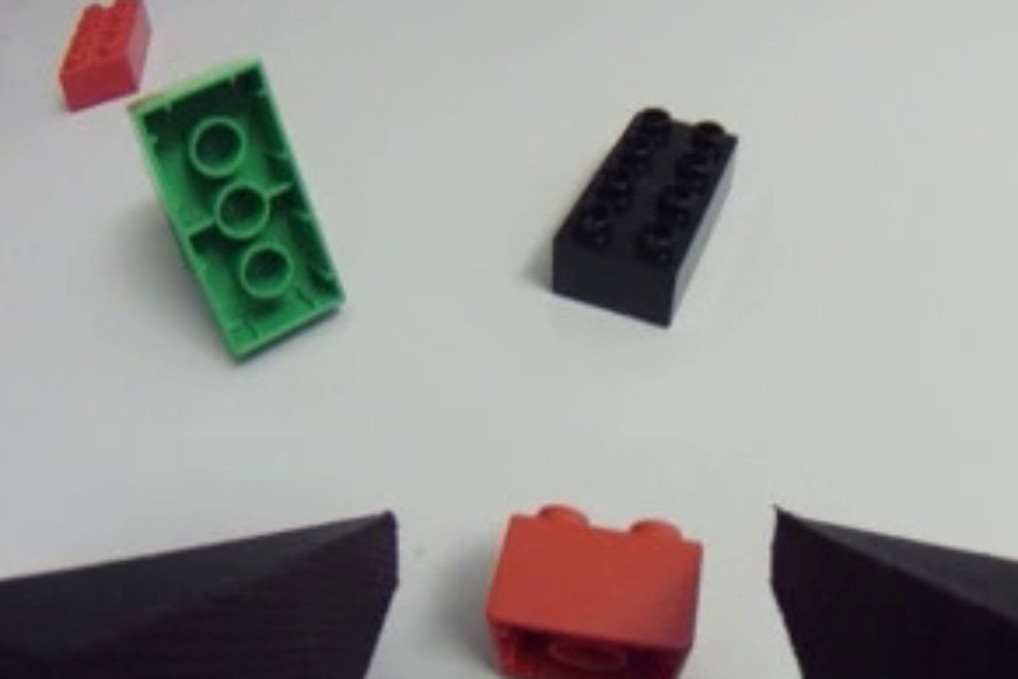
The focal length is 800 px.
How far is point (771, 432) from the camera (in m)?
0.18
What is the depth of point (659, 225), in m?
0.19
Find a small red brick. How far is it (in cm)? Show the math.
Position in the image: (592, 600)
Opposite edges: (492, 585), (692, 618)
Size in the image = sqrt((692 - 492)^2 + (618 - 585)^2) = 203 px
Actual size ≈ 3.1 cm
Distance from the camera = focal length * actual size / size in the image = 800 * 3.1 / 203 = 12.2 cm
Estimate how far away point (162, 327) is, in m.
0.19
